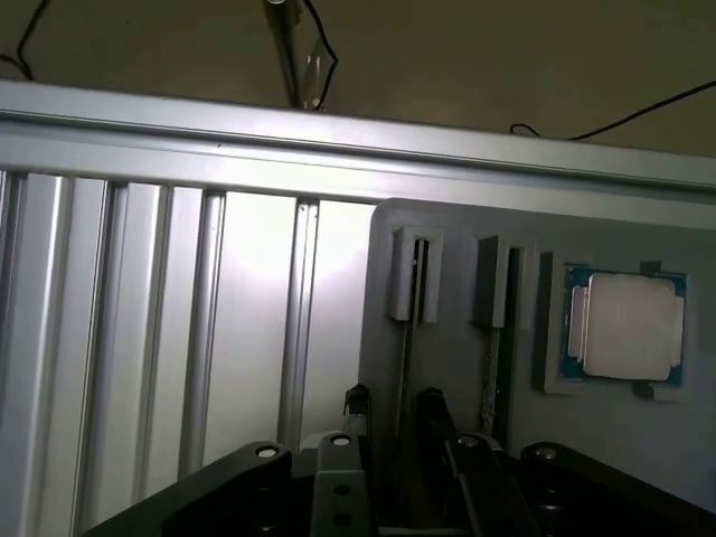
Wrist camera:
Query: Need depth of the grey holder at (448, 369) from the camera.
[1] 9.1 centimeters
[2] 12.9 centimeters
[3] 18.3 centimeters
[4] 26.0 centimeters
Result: 3
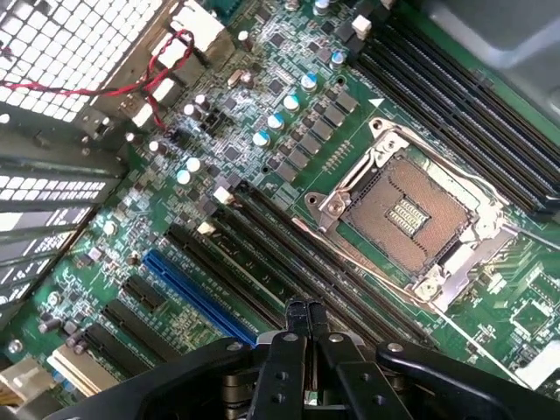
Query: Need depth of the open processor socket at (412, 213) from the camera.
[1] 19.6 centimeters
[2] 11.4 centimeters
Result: 1
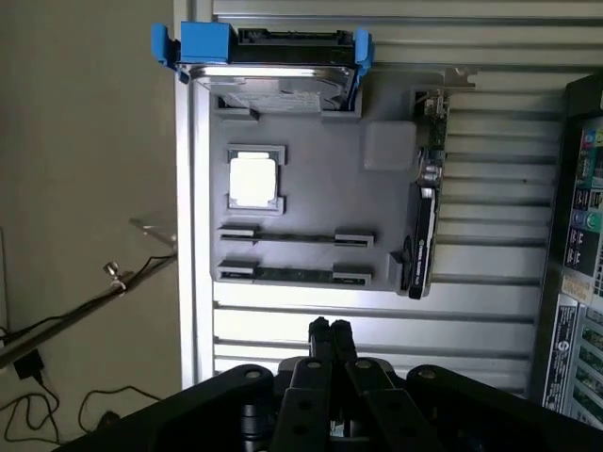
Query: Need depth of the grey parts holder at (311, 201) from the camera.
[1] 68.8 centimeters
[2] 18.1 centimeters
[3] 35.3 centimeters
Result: 3
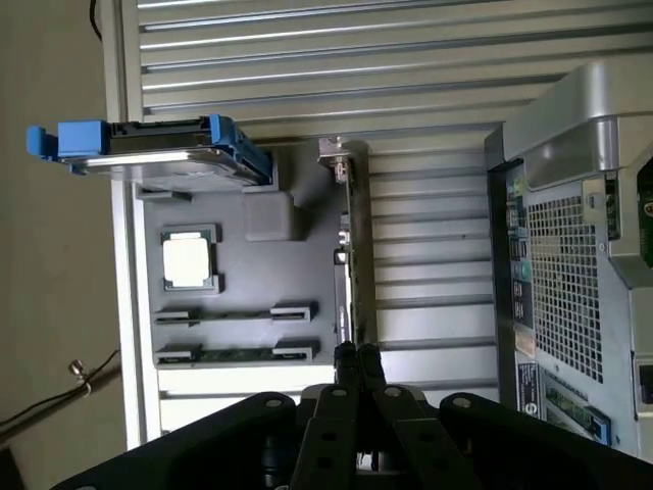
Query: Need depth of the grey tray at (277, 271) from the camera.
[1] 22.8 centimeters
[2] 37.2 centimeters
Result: 2
